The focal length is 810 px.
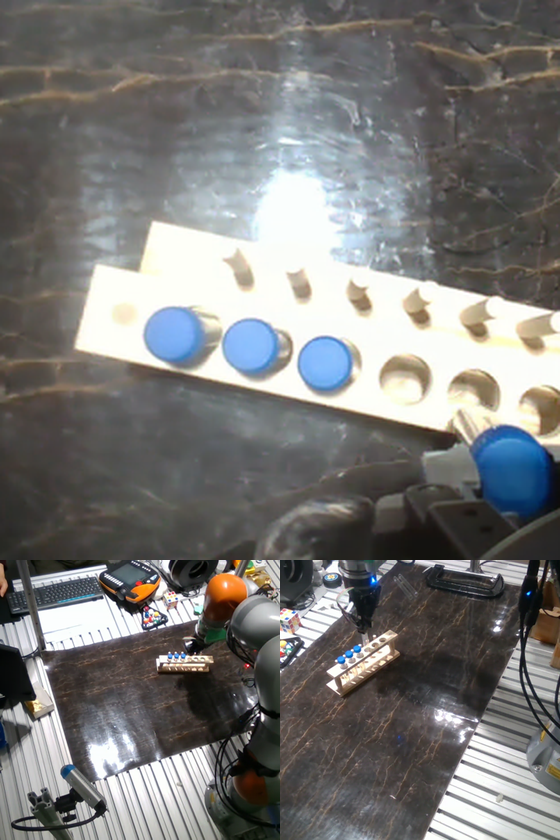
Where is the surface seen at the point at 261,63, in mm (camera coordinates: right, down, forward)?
(-9, -109, 411)

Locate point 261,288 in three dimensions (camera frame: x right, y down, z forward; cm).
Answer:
(-0.9, 0.4, 38.9)

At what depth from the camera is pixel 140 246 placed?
0.408 m

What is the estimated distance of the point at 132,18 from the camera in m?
0.418

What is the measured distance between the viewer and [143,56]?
41.6 cm

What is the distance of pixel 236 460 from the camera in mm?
396

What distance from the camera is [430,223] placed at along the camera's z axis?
15.67 inches

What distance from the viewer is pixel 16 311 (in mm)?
410

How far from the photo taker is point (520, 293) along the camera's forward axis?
39.2cm

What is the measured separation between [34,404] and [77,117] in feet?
0.467

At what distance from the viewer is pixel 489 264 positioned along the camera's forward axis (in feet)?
1.293

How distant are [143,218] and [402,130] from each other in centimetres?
13.6

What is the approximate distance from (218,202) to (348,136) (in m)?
0.073

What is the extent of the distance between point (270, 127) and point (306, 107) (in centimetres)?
2.1

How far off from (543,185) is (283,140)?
0.133m

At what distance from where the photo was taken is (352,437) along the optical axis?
39.3cm

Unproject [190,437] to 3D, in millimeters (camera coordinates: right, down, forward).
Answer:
(-43, 77, 398)

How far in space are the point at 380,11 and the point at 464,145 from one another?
0.264 feet
